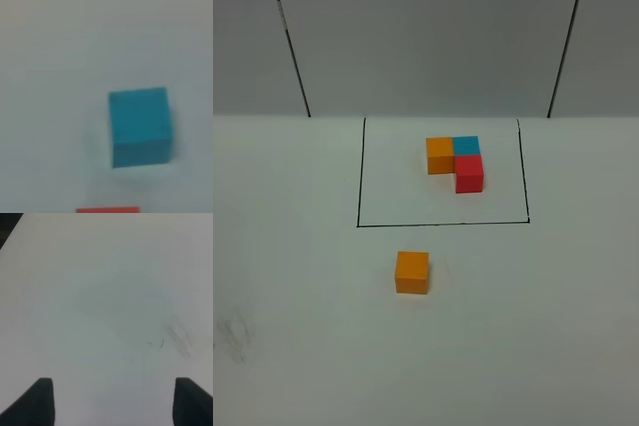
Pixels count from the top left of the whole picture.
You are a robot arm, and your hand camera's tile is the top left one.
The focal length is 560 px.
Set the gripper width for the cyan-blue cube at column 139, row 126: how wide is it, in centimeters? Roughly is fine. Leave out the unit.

4

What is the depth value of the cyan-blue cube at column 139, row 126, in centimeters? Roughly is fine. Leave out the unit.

37

